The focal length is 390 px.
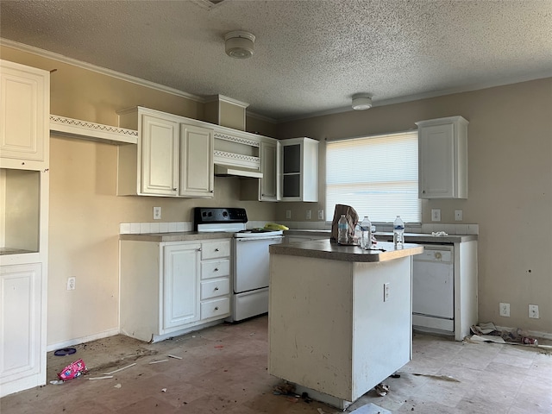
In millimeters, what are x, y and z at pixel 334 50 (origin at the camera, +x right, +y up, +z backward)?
(473, 1271, -3176)

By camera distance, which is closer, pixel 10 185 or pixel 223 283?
pixel 10 185

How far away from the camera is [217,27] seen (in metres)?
2.78

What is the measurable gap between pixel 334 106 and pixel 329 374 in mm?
3504

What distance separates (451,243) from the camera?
3.62 meters

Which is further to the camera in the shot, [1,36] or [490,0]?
[1,36]

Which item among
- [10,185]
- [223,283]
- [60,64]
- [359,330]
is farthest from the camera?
[223,283]

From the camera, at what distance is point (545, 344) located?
3416 millimetres

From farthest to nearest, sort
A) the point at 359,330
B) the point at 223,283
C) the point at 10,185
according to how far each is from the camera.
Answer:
the point at 223,283 > the point at 10,185 > the point at 359,330

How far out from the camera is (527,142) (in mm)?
3748

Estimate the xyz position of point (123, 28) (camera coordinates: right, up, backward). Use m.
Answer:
(-1.10, 1.28, -2.82)

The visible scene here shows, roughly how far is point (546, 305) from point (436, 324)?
997 mm

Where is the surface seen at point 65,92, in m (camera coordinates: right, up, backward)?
(-1.81, 0.98, -3.36)

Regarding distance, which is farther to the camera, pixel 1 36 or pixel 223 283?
pixel 223 283

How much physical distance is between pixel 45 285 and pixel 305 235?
282 centimetres

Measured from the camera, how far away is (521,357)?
3123 mm

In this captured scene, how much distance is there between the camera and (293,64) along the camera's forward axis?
11.4ft

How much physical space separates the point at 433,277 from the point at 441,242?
337 millimetres

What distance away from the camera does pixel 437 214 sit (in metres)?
4.24

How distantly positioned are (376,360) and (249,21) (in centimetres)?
237

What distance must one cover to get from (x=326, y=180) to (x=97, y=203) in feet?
9.29

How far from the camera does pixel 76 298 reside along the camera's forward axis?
341 centimetres

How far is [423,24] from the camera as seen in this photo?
8.96 feet
